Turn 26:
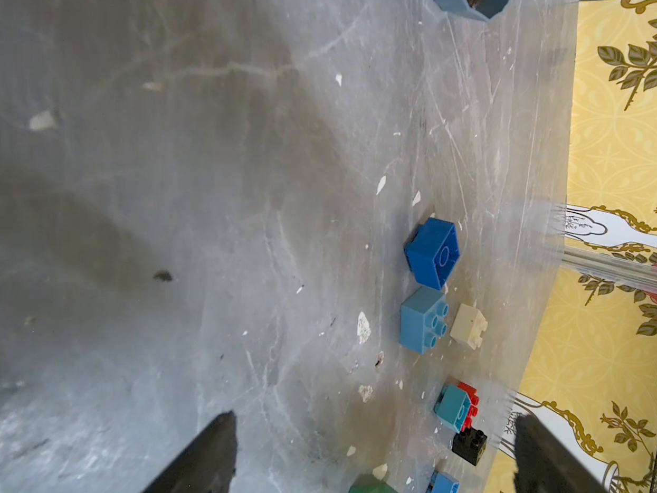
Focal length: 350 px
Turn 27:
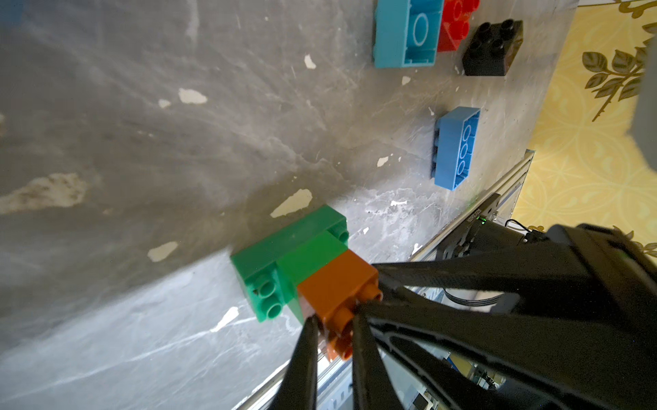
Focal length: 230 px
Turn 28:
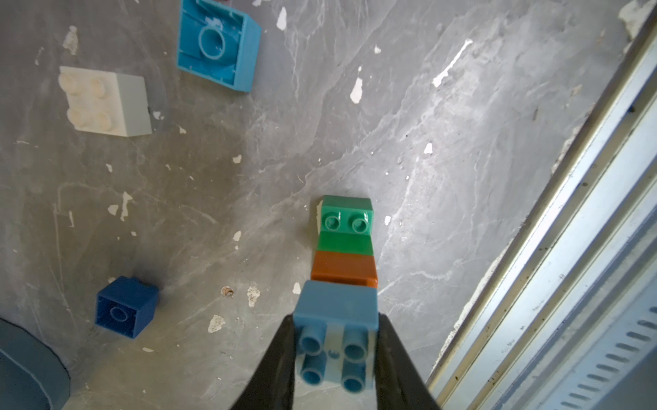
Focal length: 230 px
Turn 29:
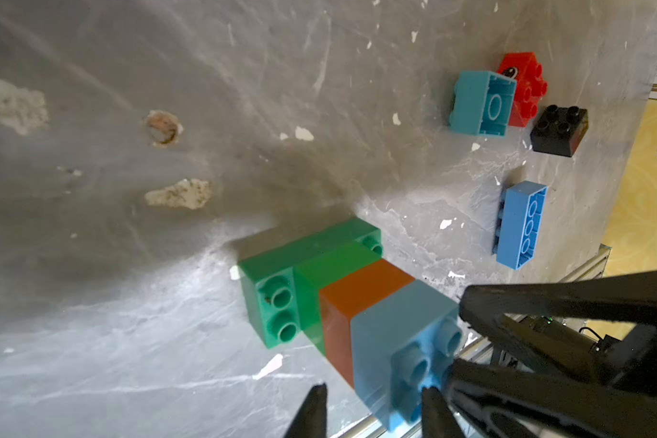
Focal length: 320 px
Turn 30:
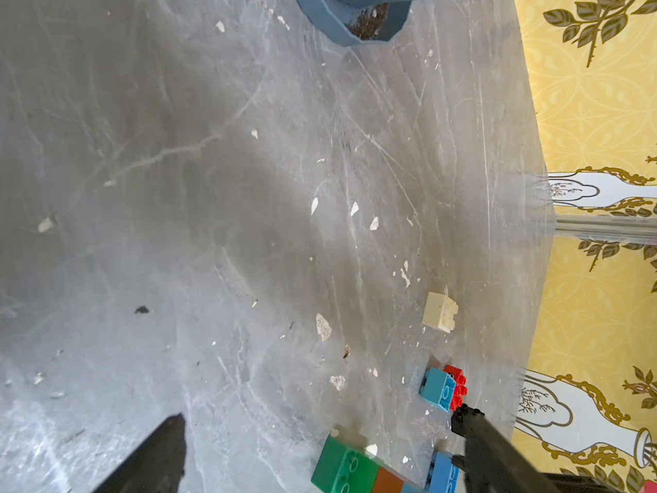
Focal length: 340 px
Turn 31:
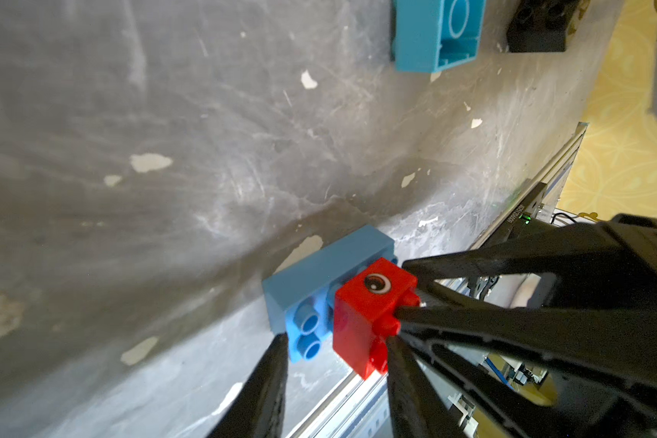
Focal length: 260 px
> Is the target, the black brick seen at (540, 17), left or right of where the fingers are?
Right
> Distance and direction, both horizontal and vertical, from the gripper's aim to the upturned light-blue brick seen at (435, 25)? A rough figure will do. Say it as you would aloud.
One inch to the right; four inches up
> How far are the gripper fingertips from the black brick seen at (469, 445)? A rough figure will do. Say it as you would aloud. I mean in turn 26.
Fifteen inches
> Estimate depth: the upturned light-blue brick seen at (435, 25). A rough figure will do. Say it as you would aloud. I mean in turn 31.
Four inches
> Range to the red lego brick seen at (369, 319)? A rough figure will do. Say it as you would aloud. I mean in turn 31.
Four inches
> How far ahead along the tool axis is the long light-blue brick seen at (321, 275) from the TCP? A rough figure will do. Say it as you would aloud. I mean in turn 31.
One inch
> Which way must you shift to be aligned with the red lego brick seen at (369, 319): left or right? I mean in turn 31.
Right
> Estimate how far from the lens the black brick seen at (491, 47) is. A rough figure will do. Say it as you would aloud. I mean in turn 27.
Seven inches
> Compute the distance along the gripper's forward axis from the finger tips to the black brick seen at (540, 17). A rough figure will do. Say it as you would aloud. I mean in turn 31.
Five inches
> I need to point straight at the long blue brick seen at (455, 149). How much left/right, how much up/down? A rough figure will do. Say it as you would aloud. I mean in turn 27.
Four inches to the right; one inch up
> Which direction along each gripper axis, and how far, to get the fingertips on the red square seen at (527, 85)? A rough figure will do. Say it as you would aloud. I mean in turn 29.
Four inches to the right; three inches up; six inches forward
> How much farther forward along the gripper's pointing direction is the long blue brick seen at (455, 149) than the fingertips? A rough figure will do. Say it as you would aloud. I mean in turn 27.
Five inches
